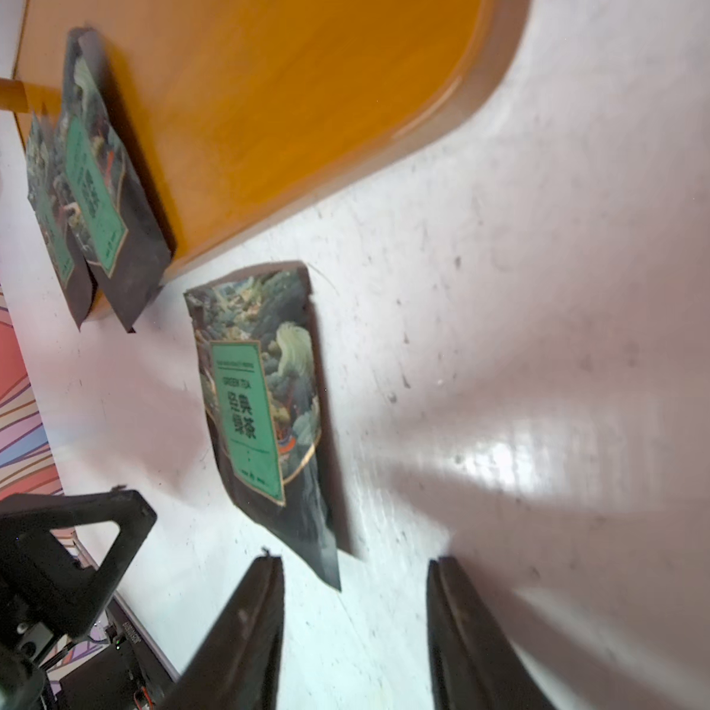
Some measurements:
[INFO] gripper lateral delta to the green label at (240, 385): left 4.2 centimeters
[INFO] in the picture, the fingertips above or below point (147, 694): above
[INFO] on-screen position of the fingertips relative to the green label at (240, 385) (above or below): below
